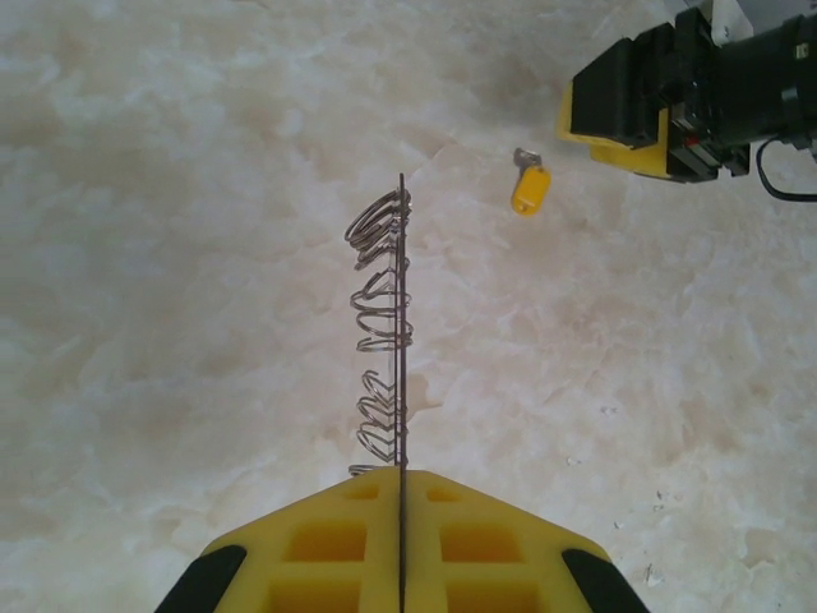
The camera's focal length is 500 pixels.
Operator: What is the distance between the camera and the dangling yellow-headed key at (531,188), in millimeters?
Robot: 400
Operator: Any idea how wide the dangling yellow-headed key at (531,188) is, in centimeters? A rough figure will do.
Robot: 3
